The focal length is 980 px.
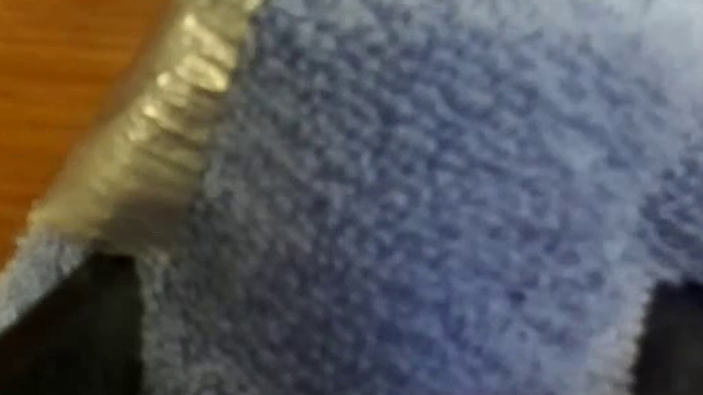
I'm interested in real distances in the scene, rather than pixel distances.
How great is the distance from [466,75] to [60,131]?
6.1 centimetres

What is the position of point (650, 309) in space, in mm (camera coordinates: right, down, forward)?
(39, 15, 142)

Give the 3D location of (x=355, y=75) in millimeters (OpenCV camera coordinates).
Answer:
(0, -15, 122)

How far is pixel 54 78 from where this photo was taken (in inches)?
5.53

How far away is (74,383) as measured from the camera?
10.6 cm

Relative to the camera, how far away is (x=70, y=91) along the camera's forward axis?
0.463 ft

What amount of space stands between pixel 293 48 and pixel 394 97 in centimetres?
1.4

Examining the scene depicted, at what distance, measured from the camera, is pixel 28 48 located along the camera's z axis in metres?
0.14

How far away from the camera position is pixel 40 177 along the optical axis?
145mm

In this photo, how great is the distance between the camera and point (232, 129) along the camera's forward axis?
0.414ft

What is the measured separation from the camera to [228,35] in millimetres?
121

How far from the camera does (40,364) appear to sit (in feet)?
0.36

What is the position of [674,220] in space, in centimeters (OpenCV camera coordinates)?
(4.1, 0.3, 13.7)

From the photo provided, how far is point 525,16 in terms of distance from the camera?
122 millimetres
